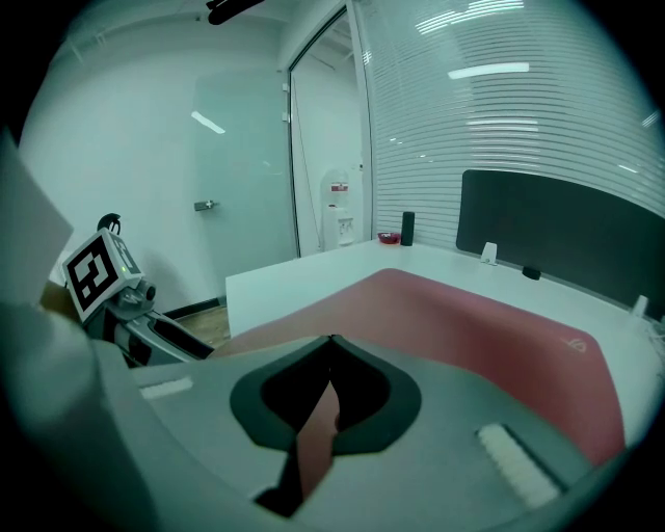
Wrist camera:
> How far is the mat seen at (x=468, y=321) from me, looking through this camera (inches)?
Depth: 6.4 inches.
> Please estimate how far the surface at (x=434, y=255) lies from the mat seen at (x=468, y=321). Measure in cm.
Roughly 30.4 centimetres.
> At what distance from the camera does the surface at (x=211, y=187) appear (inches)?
Approximately 40.1 inches.
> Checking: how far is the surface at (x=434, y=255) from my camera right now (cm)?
That's 42.3 centimetres.
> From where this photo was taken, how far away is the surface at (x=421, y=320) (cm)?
It's about 18.0 centimetres away.
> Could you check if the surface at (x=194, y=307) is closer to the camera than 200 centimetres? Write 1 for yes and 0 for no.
1
